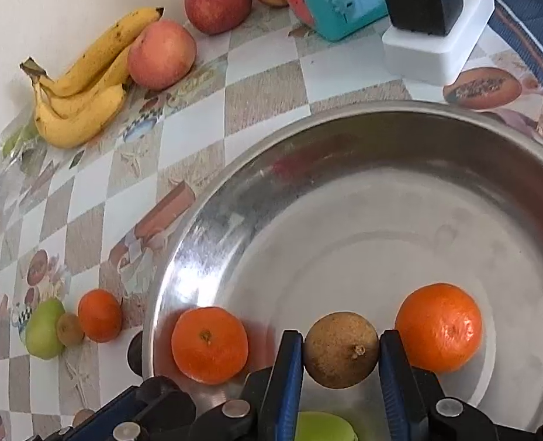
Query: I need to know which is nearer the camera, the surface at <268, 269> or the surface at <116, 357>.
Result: The surface at <268, 269>
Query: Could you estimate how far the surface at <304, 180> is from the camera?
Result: Around 20.1 cm
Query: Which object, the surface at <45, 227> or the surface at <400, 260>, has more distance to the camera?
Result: The surface at <45, 227>
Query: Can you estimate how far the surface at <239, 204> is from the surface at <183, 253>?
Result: Around 4.2 cm
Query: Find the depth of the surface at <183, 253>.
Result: Around 19.7 cm
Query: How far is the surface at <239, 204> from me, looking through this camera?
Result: Around 20.3 cm
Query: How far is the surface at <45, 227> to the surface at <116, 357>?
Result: Around 21.6 cm
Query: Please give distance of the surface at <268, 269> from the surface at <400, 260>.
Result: Around 7.2 cm
